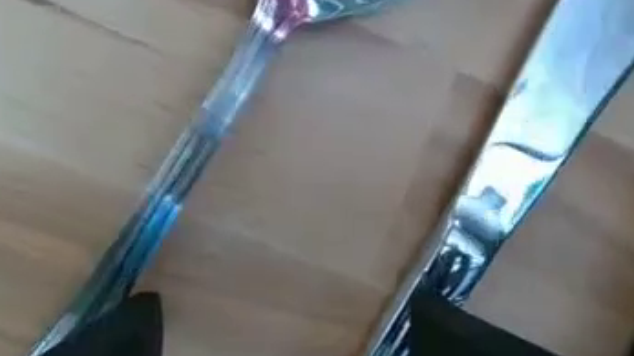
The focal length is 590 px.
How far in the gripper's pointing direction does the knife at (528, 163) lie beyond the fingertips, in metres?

about 0.015 metres

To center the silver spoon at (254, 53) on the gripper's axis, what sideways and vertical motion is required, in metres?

left 0.007 metres / up 0.046 metres

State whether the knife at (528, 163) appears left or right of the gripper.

right

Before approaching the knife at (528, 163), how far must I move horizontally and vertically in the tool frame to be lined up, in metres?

right 0.046 metres / up 0.026 metres

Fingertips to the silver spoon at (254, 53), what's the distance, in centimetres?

about 4.9 centimetres

